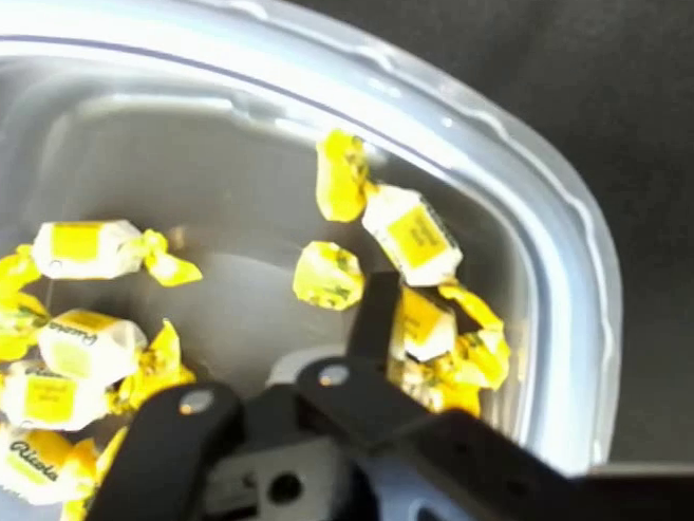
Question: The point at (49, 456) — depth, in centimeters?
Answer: 21.2

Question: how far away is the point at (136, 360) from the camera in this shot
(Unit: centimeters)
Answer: 20.0

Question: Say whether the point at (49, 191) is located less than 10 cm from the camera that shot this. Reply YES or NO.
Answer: NO

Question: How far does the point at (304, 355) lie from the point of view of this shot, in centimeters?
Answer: 20.1

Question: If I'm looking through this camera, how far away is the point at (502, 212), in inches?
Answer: 5.8

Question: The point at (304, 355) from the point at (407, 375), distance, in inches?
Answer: 1.4

